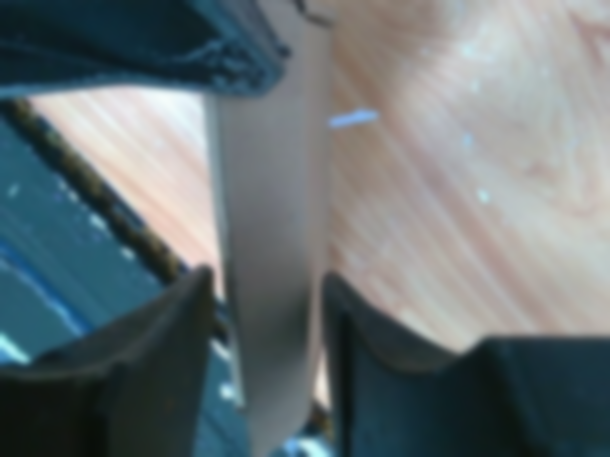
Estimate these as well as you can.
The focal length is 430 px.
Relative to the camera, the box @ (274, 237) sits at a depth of 11.7 cm.
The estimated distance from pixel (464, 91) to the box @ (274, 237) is 11.0 cm.
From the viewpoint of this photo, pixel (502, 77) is 17.2 cm away.
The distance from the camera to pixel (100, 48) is 6.6 cm.
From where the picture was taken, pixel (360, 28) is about 17.2 cm away.
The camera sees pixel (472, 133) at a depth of 18.2 cm.
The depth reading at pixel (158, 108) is 19.7 cm.
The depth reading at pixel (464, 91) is 17.6 cm.
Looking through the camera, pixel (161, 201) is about 21.6 cm away.
